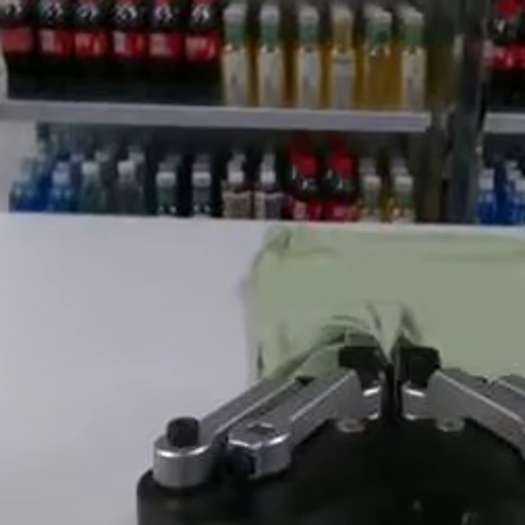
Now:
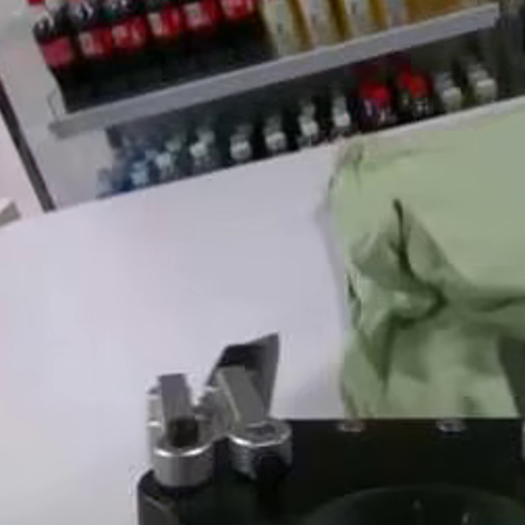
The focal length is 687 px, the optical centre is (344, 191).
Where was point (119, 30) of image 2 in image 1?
[82, 37]
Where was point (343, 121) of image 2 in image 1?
[268, 178]
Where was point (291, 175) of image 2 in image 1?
[221, 241]
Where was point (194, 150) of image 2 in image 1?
[121, 166]
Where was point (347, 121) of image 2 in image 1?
[272, 179]
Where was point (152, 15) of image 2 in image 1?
[118, 33]
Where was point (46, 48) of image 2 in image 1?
[5, 32]
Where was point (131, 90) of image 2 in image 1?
[76, 95]
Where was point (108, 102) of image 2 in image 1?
[51, 100]
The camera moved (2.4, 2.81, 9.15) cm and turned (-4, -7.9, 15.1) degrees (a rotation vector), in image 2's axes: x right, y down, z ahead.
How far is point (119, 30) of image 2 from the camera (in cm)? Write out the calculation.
Same point in image 1: (82, 37)
Lens distortion: small
With the camera's turn undone = (82, 37) rotated by (4, 7.9, -15.1) degrees = (146, 54)
Parallax in x = 146 - 119 = 27 px
Pixels from centre = 146 - 344 = -198 px
Depth = (focal length × move right - pixels from centre × move ahead) / parallax = (687 × 2.4 - (-198) × 9.15) / 27 = (1648.8 - (-1811.7)) / 27 = 3460.5 / 27 = 128.2 cm
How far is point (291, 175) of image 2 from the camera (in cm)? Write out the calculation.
Same point in image 1: (221, 241)
Lens distortion: small
With the camera's turn undone = (221, 241) rotated by (4, 7.9, -15.1) degrees = (327, 211)
Parallax in x = 327 - 291 = 36 px
Pixels from centre = 327 - 344 = -17 px
Depth = (focal length × move right - pixels from centre × move ahead) / parallax = (687 × 2.4 - (-17) × 9.15) / 36 = (1648.8 - (-155.55)) / 36 = 1804.35 / 36 = 50.1 cm
